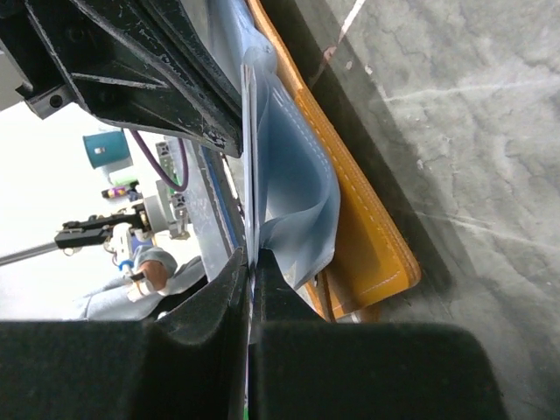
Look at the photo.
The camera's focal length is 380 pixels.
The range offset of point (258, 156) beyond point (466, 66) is 45 millimetres.
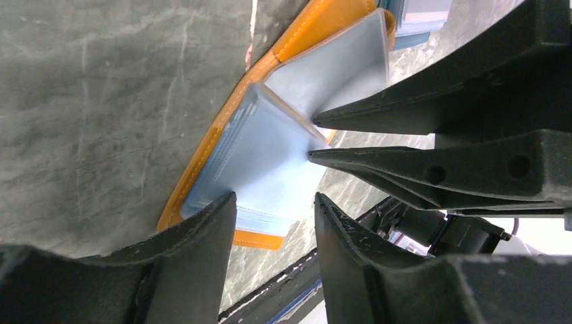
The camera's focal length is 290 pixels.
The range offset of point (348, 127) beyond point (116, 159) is 74 millimetres.
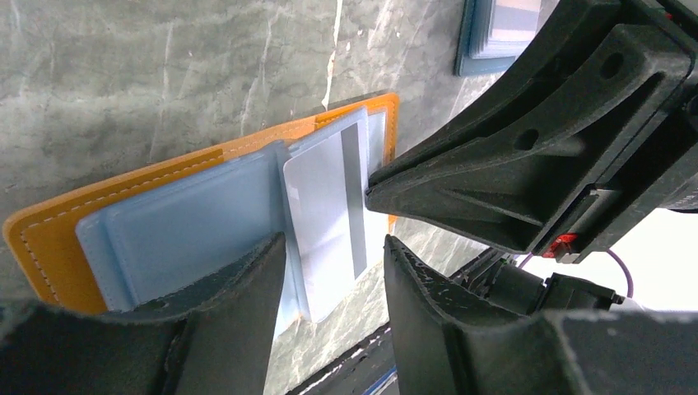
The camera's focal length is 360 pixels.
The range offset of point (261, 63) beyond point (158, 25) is 27 millimetres.
